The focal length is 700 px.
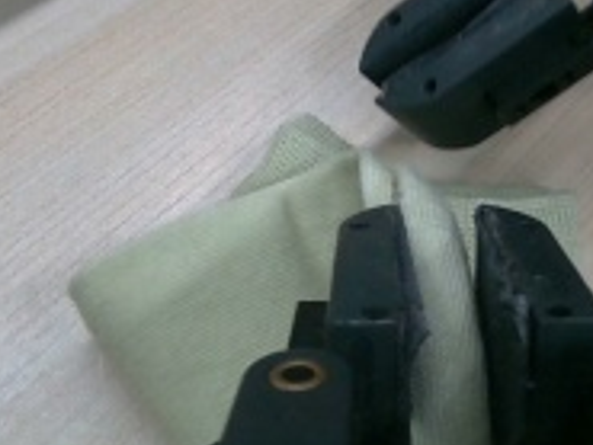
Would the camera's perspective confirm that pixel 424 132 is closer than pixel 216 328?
No

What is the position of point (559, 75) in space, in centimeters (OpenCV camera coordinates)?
(4.9, -2.7, 12.3)

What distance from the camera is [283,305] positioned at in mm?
116

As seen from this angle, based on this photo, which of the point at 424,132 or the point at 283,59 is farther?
the point at 283,59

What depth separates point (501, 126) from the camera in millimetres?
131

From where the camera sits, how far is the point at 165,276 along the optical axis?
0.114 metres

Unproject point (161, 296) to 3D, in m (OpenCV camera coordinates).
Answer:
(-0.021, 0.012, 0.114)

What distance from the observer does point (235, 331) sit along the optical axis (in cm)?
11.4

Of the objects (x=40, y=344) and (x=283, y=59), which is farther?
(x=283, y=59)

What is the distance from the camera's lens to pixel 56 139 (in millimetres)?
152

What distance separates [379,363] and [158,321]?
0.183 ft

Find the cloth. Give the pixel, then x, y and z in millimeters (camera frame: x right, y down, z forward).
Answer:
(219, 296), at (-12, 12, 113)

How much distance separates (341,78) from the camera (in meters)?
0.170

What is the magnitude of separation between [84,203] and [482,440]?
0.096 m

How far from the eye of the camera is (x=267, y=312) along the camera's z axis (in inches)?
4.53

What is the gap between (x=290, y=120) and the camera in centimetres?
16.3
